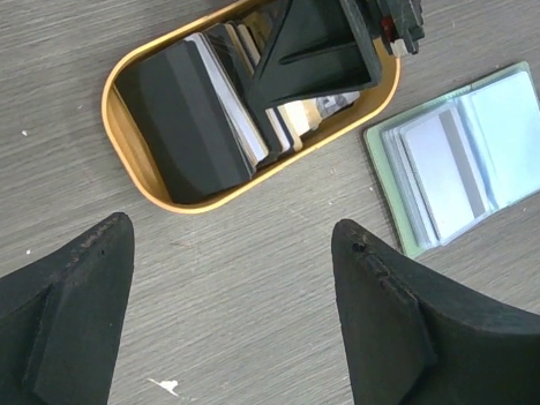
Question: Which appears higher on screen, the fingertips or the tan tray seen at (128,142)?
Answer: the tan tray seen at (128,142)

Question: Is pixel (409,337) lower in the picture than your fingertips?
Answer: yes

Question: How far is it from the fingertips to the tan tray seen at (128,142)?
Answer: 17.4 centimetres

